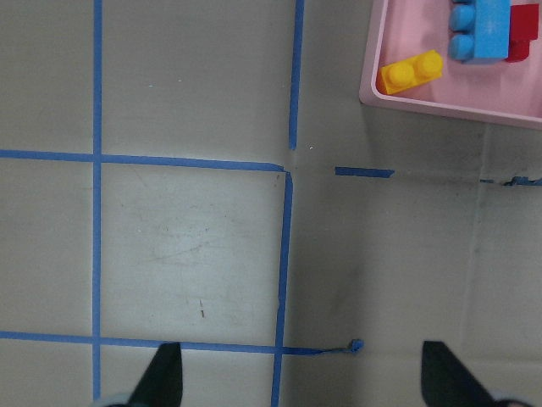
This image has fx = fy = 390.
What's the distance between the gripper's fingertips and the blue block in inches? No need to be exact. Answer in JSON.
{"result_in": 17}
